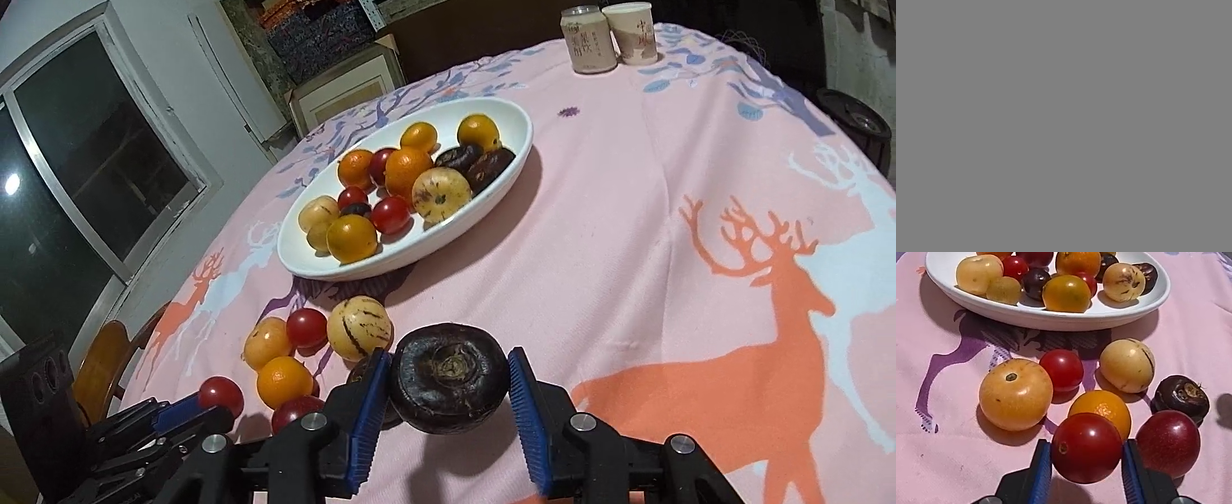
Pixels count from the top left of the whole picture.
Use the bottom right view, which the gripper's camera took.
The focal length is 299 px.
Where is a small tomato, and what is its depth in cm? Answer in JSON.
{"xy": [1062, 370], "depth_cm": 18.7}
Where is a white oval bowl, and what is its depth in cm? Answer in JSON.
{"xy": [973, 301], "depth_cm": 19.9}
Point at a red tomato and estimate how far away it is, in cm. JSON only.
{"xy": [1085, 447], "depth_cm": 11.0}
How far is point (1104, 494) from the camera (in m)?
0.150
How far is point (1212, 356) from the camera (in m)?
0.270
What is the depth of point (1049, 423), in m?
0.177
